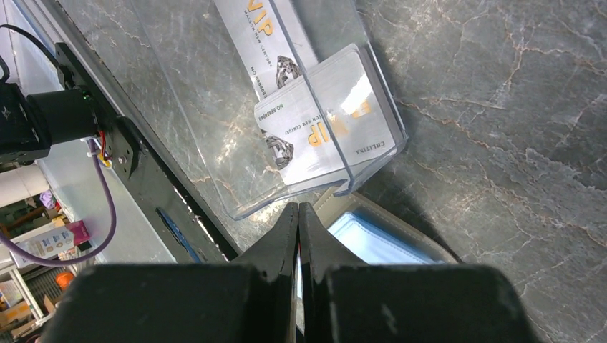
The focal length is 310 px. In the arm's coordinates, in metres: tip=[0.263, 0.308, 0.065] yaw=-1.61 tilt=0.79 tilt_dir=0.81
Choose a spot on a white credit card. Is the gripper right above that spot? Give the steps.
White credit card: at (249, 18)
Spot straight below the gripper: (344, 179)
Offset right in the picture ≈ -0.085 m
Offset up in the picture ≈ 0.090 m
Picture right, in the arm's axes = (cos(yaw), sin(yaw)) = (cos(-1.61), sin(-1.61)) = (-0.039, -0.999)
Picture up, in the arm's axes = (-sin(yaw), cos(yaw)) = (0.999, -0.039)
Move = offset right · picture right + offset up · picture up = -0.085 · (-0.039, -0.999) + 0.090 · (0.999, -0.039) = (0.093, 0.081) m
New position = tip + move = (0.263, 0.308) + (0.093, 0.081) = (0.356, 0.389) m
Distance to move = √(0.093² + 0.081²) = 0.123 m
Lined up (within 0.02 m)? 0.123 ≥ 0.02, so no
